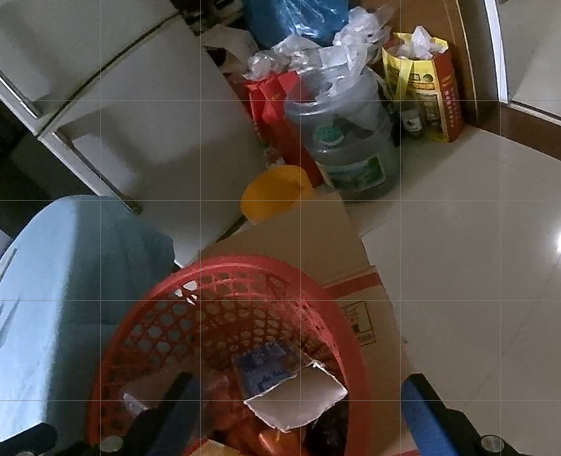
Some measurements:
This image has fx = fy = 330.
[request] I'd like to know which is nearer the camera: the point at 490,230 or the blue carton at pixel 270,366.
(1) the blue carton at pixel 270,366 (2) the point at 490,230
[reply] 1
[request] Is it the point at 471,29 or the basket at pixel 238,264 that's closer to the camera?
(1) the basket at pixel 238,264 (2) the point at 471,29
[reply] 1
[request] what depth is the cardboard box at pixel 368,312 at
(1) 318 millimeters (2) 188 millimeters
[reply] 1
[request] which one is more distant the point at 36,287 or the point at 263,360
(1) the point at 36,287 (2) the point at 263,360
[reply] 1
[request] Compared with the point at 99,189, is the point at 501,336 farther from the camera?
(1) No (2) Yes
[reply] 1
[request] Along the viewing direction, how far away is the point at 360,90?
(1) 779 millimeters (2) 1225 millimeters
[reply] 1
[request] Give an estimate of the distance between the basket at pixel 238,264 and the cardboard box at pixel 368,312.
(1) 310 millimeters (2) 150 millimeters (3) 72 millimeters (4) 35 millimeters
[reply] 2
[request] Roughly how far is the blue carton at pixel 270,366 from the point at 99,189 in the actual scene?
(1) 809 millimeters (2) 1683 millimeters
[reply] 1
